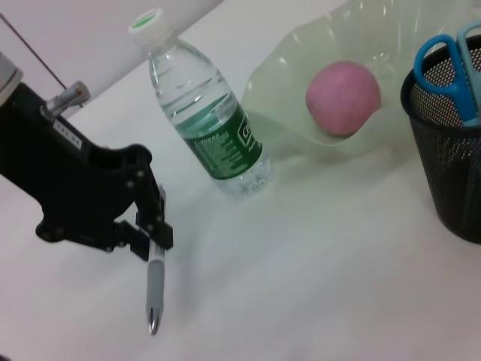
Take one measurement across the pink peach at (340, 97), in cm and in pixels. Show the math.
True span ≈ 6.4 cm
Edge pixels: (315, 123), (368, 70)
Span in pixels = √((368 - 315)² + (123 - 70)²) = 75 px
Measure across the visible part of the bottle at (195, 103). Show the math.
True span ≈ 5.9 cm
Edge pixels: (168, 120), (228, 84)
Span in pixels = √((228 - 168)² + (120 - 84)²) = 70 px
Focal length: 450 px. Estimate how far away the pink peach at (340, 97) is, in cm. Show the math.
Distance = focal length × true span / span in pixels = 450 × 6.4 / 75 = 38.4 cm
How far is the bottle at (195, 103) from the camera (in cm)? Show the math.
Distance = focal length × true span / span in pixels = 450 × 5.9 / 70 = 37.9 cm
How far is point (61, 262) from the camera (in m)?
0.495
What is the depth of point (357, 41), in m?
0.476
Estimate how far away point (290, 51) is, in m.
0.485
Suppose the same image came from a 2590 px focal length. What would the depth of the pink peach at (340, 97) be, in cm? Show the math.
Distance = focal length × true span / span in pixels = 2590 × 6.4 / 75 = 221.0 cm
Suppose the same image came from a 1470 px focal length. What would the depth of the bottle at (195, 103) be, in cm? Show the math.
Distance = focal length × true span / span in pixels = 1470 × 5.9 / 70 = 123.9 cm
